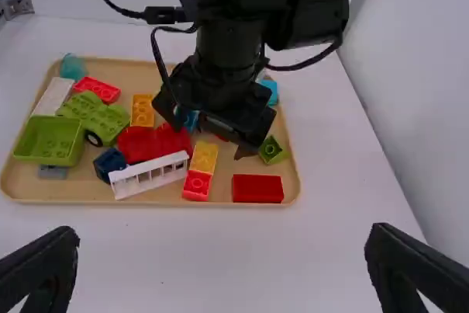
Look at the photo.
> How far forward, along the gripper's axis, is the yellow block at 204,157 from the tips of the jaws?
approx. 28.1 centimetres
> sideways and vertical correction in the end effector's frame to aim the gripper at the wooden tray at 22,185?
left 24.6 centimetres, then down 14.8 centimetres
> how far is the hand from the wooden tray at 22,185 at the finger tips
approx. 36.9 centimetres
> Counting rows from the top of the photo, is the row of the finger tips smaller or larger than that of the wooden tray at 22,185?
larger
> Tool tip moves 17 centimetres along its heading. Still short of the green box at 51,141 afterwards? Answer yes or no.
yes
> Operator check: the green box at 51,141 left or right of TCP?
left
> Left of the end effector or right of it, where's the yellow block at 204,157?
left
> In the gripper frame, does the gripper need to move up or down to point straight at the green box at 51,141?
down
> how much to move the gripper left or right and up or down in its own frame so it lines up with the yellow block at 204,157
left 2.6 centimetres, then down 13.8 centimetres
